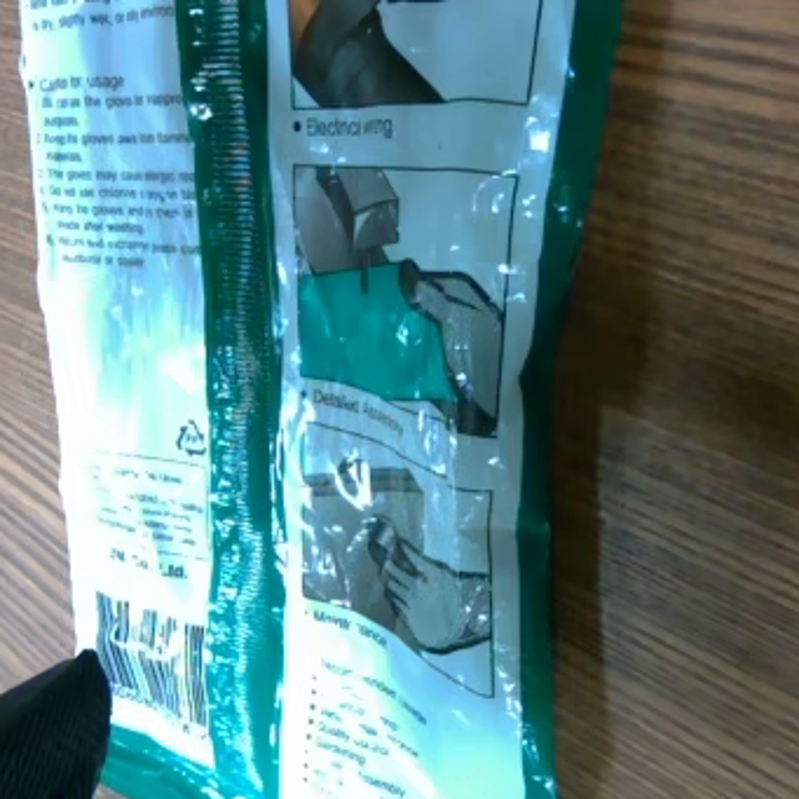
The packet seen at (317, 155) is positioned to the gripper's left.
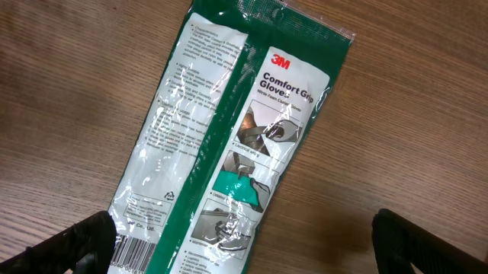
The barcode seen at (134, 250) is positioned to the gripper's left.
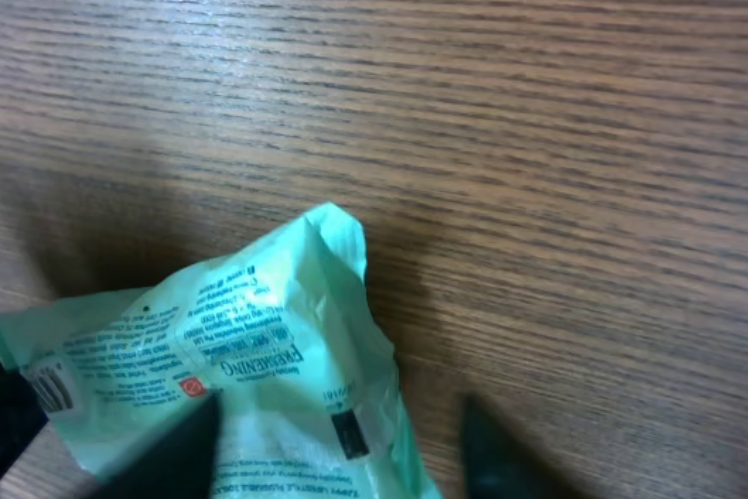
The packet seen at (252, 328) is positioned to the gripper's left.
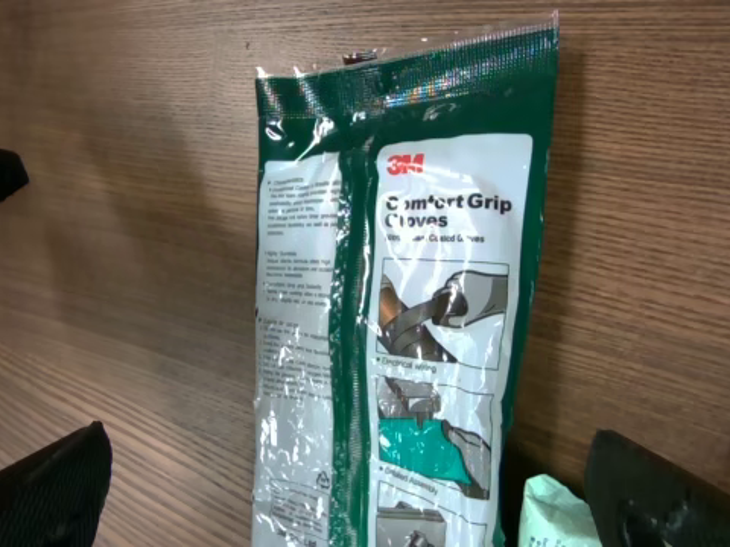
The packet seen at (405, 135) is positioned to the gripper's right.
